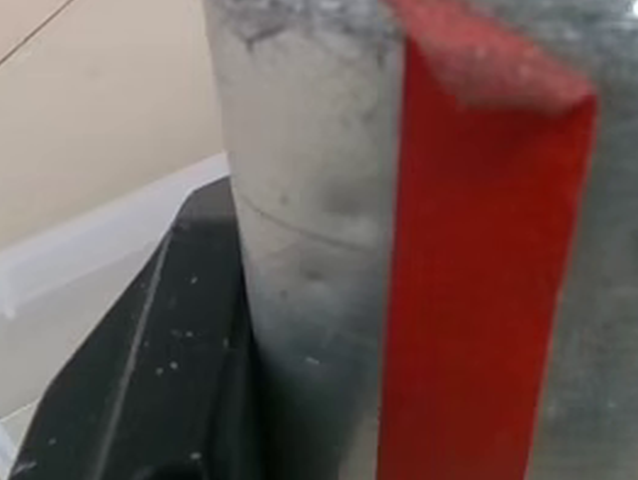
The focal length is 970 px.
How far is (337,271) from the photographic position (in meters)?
0.059

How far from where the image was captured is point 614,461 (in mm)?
63

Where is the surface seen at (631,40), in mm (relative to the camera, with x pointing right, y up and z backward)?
(17, 11, -50)

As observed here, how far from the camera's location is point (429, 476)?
0.064 m

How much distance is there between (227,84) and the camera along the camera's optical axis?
0.060 m

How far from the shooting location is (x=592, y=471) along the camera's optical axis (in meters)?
0.063

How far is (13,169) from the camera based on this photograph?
31.2 cm

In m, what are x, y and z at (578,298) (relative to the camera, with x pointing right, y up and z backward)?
(0.015, -0.003, -0.056)

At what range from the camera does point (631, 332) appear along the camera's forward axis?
0.186ft

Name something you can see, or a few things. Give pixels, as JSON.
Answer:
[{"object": "small clear cylindrical jar", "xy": [534, 281]}, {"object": "red strip", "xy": [463, 356]}]

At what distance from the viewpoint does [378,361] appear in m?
0.061
